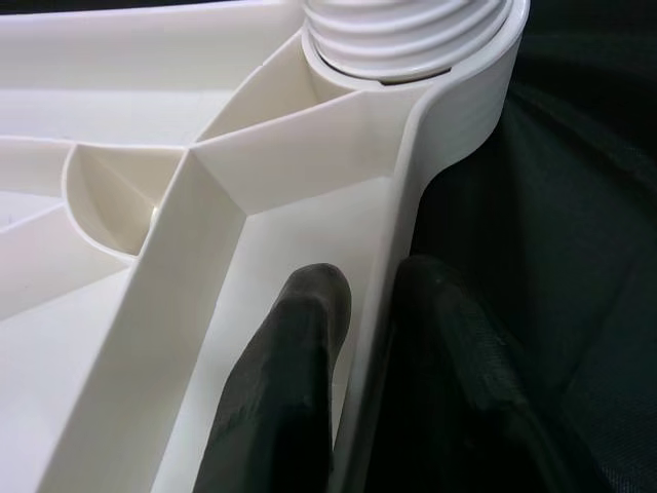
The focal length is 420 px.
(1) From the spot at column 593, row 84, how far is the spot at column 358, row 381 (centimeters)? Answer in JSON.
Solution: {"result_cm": 10.5}
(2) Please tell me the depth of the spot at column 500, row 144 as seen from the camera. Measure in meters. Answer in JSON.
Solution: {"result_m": 0.121}
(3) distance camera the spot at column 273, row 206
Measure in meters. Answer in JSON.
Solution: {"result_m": 0.144}
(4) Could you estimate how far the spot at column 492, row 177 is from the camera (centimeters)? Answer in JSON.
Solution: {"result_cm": 11.8}
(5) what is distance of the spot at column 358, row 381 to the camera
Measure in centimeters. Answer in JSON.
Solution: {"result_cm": 7.6}
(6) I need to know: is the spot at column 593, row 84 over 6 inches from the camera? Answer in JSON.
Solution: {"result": false}
